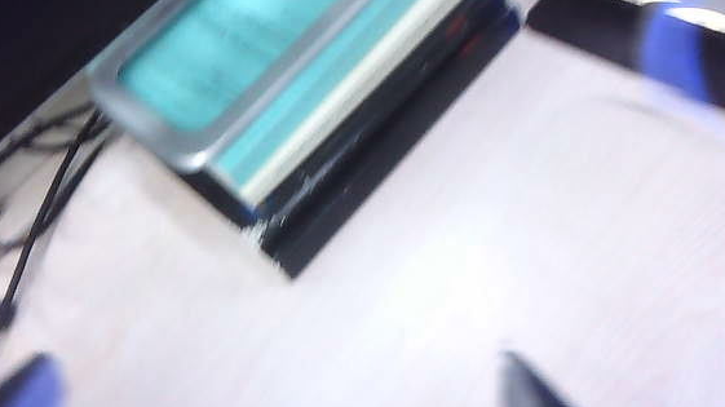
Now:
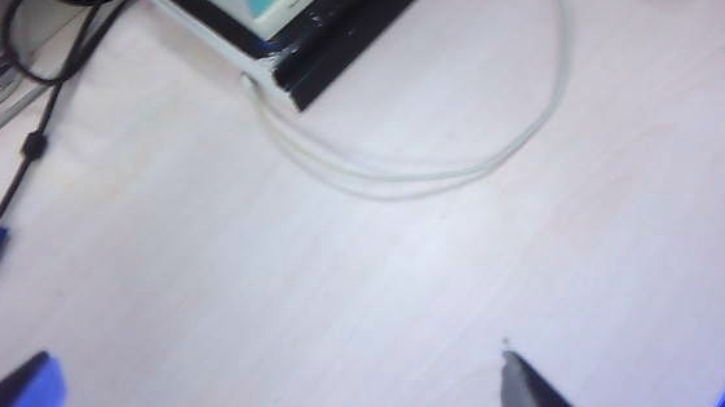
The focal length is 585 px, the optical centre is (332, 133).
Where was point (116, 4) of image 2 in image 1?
[96, 145]
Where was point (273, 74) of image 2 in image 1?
[260, 245]
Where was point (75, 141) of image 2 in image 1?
[46, 309]
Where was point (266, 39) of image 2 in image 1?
[253, 207]
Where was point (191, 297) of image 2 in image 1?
out of view
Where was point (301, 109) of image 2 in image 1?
[292, 277]
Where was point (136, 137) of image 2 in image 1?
[112, 306]
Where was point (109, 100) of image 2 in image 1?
[84, 258]
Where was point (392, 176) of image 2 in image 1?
[396, 366]
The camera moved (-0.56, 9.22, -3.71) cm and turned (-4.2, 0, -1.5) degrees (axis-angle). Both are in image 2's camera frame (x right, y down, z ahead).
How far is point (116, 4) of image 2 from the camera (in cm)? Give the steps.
Same point in image 1: (96, 145)
Lens distortion: small
Corrected for the turn = (96, 145) rotated by (4.2, 0, 1.5) degrees = (96, 96)
Parallax in y = 96 − 4 = 92 px
Pixels from centre = 96 − 133 = -37 px
Depth = (focal length × move down − pixels from centre × move ahead) ÷ parallax = (585 × 9.22 − (-37) × (-3.71)) ÷ 92 = (5393.7 − 137.27) ÷ 92 = 5256.43 ÷ 92 = 57.1 cm
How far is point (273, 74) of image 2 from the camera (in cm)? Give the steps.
Same point in image 1: (260, 245)
Lens distortion: small
Corrected for the turn = (260, 245) rotated by (4.2, 0, 1.5) degrees = (258, 199)
Parallax in y = 199 − 74 = 125 px
Pixels from centre = 199 − 133 = 66 px
Depth = (focal length × move down − pixels from centre × move ahead) ÷ parallax = (585 × 9.22 − 66 × (-3.71)) ÷ 125 = (5393.7 − (-244.86)) ÷ 125 = 5638.56 ÷ 125 = 45.1 cm
